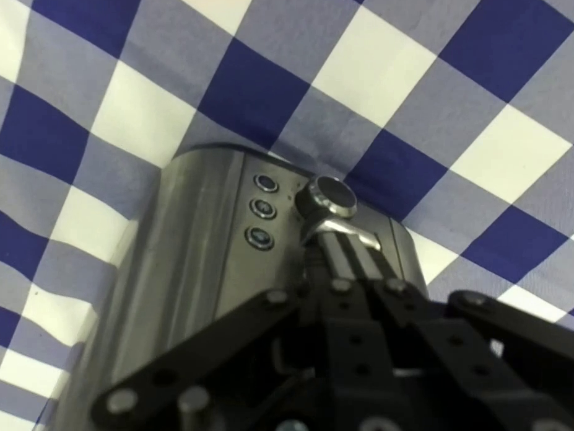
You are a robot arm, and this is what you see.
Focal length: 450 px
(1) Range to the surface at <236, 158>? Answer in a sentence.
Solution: Its depth is about 21.1cm.
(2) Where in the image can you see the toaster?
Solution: <193, 239>
